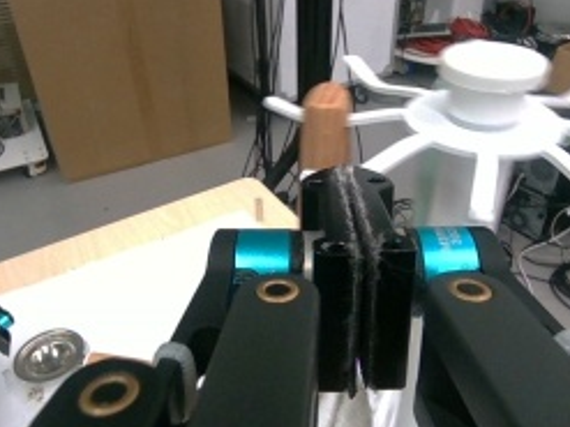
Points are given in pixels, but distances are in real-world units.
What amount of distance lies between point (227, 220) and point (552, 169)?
1178 millimetres

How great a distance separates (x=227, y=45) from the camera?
8.143ft

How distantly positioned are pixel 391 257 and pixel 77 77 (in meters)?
1.967

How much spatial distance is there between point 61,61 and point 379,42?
1.499 metres

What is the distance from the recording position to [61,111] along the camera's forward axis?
186.2cm

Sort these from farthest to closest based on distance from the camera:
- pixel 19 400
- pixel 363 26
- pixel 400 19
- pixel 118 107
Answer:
pixel 400 19
pixel 363 26
pixel 118 107
pixel 19 400

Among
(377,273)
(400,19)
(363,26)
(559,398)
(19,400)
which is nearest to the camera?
(559,398)

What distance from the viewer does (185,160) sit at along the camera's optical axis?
6.990 ft

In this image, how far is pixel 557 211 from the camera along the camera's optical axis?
156.8 cm

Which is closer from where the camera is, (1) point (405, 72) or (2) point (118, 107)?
(2) point (118, 107)

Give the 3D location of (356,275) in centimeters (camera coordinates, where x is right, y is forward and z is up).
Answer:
(1.2, 8.3, -1.0)

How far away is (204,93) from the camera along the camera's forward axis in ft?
6.828

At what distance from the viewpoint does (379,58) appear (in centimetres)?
255.2

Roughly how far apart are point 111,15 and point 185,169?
0.648 m

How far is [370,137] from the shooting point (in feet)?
7.657

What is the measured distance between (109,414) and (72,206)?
6.536 ft

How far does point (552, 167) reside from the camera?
4.958 ft

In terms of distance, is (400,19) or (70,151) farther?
(400,19)

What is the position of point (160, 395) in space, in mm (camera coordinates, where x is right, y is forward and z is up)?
(-13, 54, -19)

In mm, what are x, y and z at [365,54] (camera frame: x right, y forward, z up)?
(406, 2484, 802)

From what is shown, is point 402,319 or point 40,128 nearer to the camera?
point 402,319

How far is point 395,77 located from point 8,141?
197.7 cm

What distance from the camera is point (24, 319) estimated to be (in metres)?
0.626
